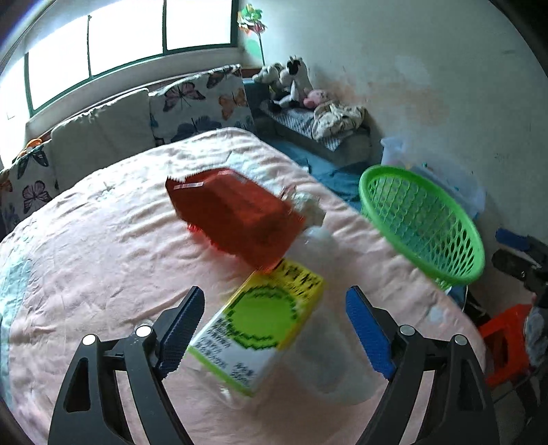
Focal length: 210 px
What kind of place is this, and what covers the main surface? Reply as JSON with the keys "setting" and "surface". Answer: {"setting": "a room with a cushioned seat by a window", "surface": "a pale pink cloth with a floral pattern"}
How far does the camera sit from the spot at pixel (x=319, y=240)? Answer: 7.1 inches
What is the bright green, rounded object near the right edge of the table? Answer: It is a green plastic basket.
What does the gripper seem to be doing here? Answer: It seems to be reaching toward a small group of items on the table, perhaps to pick one up.
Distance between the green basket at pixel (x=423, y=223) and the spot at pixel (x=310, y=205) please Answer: 13.9 inches
